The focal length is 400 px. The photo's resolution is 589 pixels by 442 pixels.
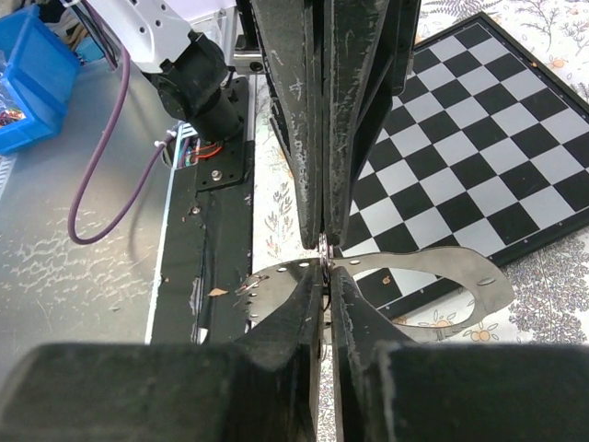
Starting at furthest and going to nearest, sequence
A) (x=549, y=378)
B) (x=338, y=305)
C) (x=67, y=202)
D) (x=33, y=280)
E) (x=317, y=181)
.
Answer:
(x=67, y=202), (x=33, y=280), (x=317, y=181), (x=338, y=305), (x=549, y=378)

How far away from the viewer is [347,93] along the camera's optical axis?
12.4cm

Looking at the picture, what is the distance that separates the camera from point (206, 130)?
0.546m

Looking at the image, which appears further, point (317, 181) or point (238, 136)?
point (238, 136)

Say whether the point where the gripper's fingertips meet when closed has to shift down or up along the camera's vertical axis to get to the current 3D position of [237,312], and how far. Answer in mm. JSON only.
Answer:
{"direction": "down", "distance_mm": 81}

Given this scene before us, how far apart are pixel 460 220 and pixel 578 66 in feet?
0.831

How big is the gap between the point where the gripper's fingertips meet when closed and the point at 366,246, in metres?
0.264

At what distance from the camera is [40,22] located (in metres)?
0.750

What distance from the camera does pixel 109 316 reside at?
505 mm

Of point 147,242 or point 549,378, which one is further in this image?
point 147,242

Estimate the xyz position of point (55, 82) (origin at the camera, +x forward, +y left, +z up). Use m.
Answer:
(0.751, 0.426, 0.248)

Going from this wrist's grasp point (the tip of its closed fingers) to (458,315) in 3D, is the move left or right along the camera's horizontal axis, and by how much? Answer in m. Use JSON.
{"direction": "right", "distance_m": 0.142}

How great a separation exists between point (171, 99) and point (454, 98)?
1.085 feet

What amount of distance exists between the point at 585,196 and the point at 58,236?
670 mm

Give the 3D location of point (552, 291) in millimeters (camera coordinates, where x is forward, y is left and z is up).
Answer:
(340, -235, -64)

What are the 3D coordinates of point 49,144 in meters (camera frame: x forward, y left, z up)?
(0.734, 0.427, 0.135)

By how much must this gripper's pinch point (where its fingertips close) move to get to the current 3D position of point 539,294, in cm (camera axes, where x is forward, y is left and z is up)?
(19.5, -21.2, -4.7)

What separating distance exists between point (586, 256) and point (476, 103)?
0.203 meters

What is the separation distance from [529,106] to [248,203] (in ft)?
1.133

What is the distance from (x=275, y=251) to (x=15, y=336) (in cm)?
36.7

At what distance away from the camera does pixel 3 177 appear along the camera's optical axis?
73.4cm

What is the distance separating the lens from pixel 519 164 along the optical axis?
1.269 feet

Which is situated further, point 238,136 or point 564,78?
point 238,136

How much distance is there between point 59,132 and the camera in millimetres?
735

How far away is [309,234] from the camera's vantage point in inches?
5.29

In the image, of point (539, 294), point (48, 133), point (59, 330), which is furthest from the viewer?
point (48, 133)

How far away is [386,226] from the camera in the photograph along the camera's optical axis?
1.337ft
